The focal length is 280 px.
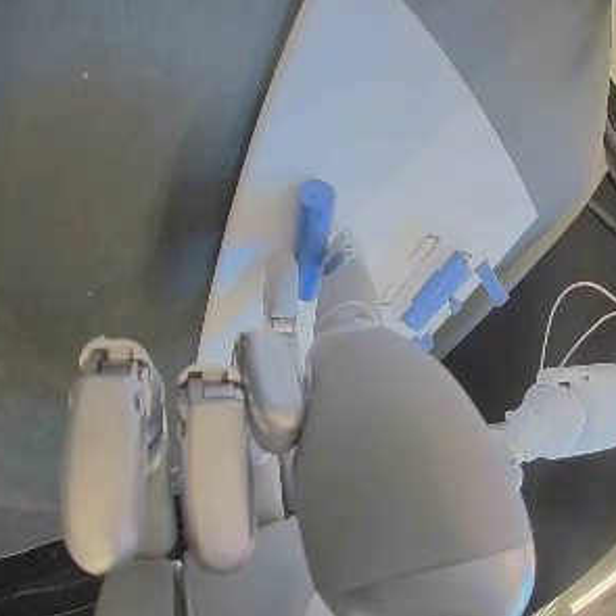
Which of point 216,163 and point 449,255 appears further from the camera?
point 449,255

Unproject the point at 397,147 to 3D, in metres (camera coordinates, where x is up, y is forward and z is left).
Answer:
(0.059, 0.116, -0.039)

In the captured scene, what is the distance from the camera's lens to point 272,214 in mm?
112

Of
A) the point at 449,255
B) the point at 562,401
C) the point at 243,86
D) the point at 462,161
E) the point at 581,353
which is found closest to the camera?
the point at 243,86

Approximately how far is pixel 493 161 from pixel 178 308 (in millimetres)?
204

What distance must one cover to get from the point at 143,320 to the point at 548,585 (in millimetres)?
1332

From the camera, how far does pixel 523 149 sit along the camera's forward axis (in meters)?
0.166

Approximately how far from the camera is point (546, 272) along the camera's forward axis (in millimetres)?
565

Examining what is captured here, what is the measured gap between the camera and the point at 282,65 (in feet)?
0.244

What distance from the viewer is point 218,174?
0.304 ft

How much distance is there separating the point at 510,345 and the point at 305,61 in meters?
0.793

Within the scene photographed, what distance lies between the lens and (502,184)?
7.28 inches

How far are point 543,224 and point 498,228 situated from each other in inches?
8.85

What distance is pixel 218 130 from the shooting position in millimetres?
82

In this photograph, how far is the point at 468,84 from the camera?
106 millimetres

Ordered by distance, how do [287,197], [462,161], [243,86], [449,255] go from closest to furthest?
[243,86], [287,197], [462,161], [449,255]

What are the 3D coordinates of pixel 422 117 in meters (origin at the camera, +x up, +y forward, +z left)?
(0.069, 0.109, -0.049)

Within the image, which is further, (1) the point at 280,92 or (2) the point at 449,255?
(2) the point at 449,255

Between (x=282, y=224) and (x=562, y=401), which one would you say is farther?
(x=562, y=401)

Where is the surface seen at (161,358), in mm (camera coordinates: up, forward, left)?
(-20, 143, 80)

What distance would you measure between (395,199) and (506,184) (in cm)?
12.8

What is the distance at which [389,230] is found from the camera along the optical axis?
156mm

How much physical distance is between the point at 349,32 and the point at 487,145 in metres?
0.119
